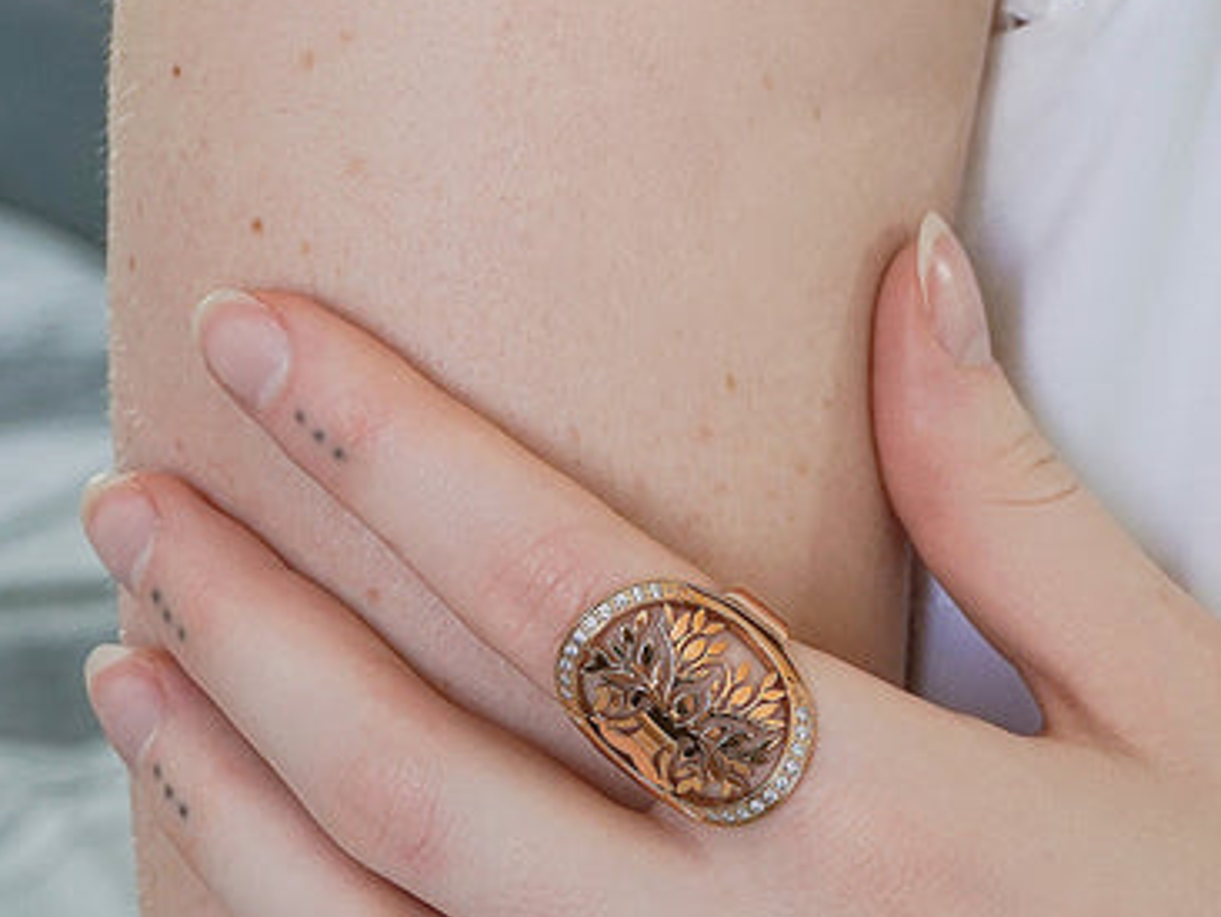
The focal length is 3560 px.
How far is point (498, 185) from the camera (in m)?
0.307
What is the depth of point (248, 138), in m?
0.311
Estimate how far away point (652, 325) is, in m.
0.313
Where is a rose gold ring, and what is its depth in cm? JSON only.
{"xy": [692, 695], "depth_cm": 29.7}
